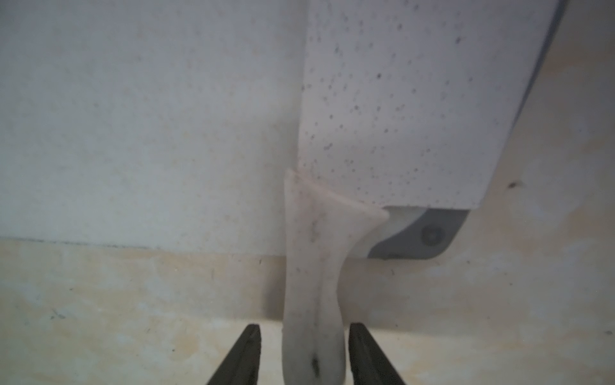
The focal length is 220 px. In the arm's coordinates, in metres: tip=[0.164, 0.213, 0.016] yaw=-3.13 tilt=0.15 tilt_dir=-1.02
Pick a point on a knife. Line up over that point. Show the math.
Knife: at (399, 100)
Going straight down, the gripper lands at: (306, 322)
Gap right in the image ~ 0.027 m
Gap up in the image ~ 0.084 m
Image right, in the arm's axes = (cos(yaw), sin(yaw)) = (cos(-3.13), sin(-3.13)) = (-1.000, -0.012)
Image up, in the arm's axes = (-sin(yaw), cos(yaw)) = (0.012, -1.000)
Move = gap right * image right + gap up * image up = 0.027 * (-1.000, -0.012) + 0.084 * (0.012, -1.000) = (-0.026, -0.084) m
Goal = tip + move = (0.164, 0.213) + (-0.026, -0.084) = (0.138, 0.129) m
Length of the move = sqrt((-0.026)**2 + (-0.084)**2) = 0.088 m
Lined up already (within 0.02 m)? 0.088 >= 0.02, so no
